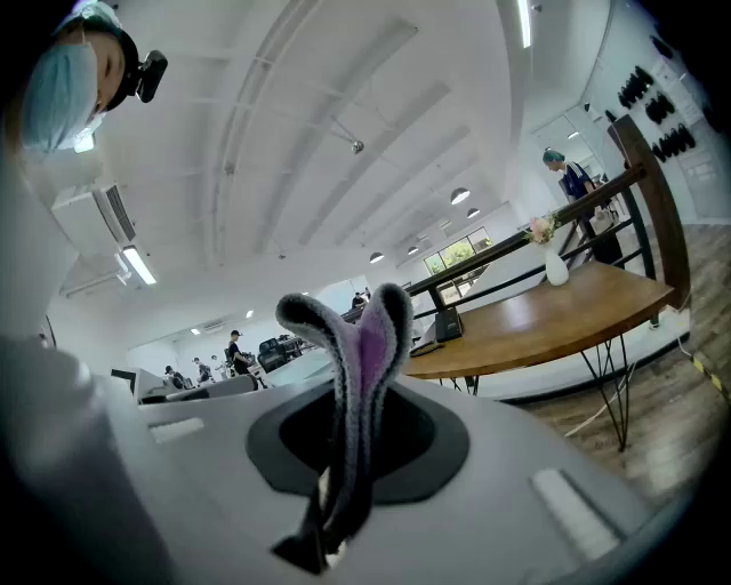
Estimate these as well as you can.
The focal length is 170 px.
The camera's distance to the spot at pixel 360,213 comes out to 5.6 m.
The spot at pixel 222,158 appears at a camera distance of 1.9 m.
The distance between the lens and the spot at pixel 439,311 is 1.4 m.
The range from the camera to the spot at pixel 390,173 is 4.2 m.
The distance from the camera to the spot at pixel 219,165 is 2.0 m.
